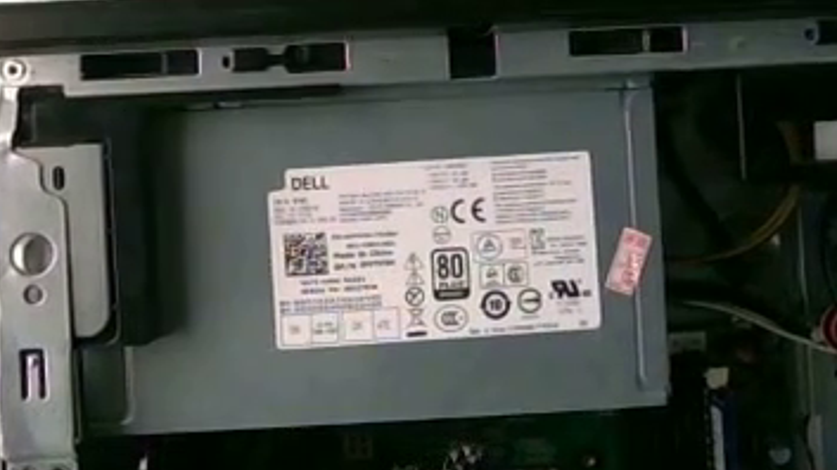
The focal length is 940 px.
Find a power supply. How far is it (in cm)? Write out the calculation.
Pixel: (399, 271)
Opposite edges: (118, 270), (618, 244)
Size in pixels = √((618 − 118)² + (270 − 244)²) = 501 px
True size ≈ 11.7 cm
Distance = focal length × true size / size in pixels = 940 × 11.7 / 501 = 22.0 cm
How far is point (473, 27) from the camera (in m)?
0.214
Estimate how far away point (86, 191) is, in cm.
21.0
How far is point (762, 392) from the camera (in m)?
0.361
